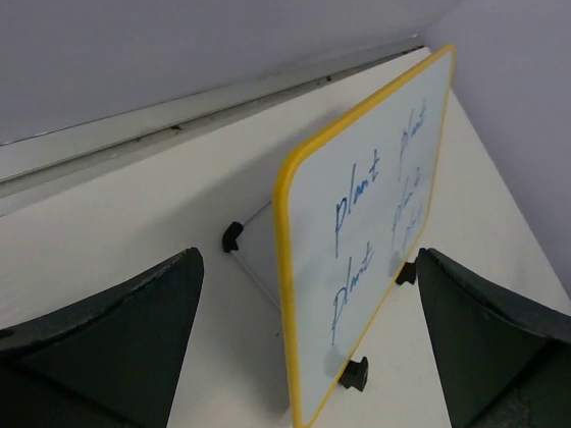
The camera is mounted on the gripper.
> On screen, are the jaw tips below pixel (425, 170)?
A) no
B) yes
B)
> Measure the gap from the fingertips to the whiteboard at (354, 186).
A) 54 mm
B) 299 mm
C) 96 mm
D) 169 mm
C)
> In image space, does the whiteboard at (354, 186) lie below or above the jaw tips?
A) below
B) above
B)
